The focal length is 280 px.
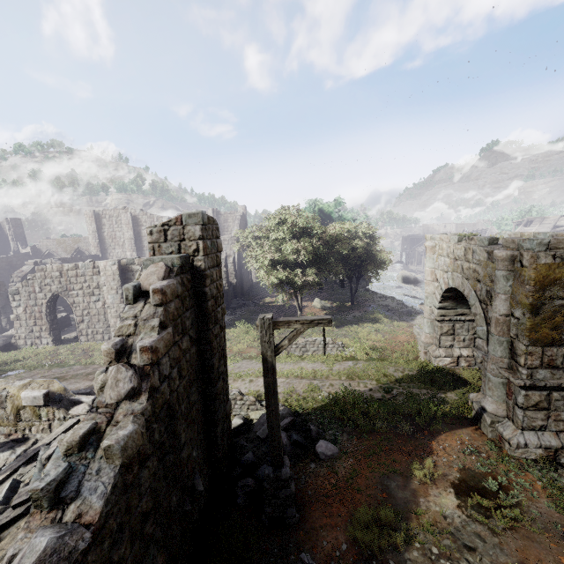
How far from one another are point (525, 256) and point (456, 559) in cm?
692

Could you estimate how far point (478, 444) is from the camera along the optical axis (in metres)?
8.27

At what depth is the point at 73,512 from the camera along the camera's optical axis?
316 centimetres

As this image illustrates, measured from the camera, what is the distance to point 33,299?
20.0 metres

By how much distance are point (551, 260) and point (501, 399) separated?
14.1 feet

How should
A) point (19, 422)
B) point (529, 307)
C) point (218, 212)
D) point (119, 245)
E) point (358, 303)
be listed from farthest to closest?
point (218, 212), point (119, 245), point (358, 303), point (19, 422), point (529, 307)

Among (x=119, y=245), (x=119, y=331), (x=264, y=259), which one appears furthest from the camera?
(x=119, y=245)

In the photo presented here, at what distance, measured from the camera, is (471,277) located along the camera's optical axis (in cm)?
994

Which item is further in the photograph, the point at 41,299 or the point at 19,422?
the point at 41,299

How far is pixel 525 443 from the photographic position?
7676mm

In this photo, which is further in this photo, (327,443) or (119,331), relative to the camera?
(327,443)

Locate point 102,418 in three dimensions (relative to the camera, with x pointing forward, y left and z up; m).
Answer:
(4.02, 2.55, -1.94)

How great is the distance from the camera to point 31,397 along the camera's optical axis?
7.70m

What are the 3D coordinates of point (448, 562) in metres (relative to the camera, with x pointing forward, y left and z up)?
(5.30, -3.12, -5.28)

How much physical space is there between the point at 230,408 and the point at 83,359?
14125 millimetres

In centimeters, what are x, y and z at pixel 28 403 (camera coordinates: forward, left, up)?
(773, 695, -332)

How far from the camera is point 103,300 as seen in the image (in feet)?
65.4

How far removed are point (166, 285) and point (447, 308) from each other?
12374 millimetres

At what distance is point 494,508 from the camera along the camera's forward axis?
6.30 m

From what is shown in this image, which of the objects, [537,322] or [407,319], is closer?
[537,322]

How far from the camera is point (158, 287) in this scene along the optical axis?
5.00m

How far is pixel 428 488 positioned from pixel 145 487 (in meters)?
6.57

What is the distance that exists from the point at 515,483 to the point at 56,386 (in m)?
12.4
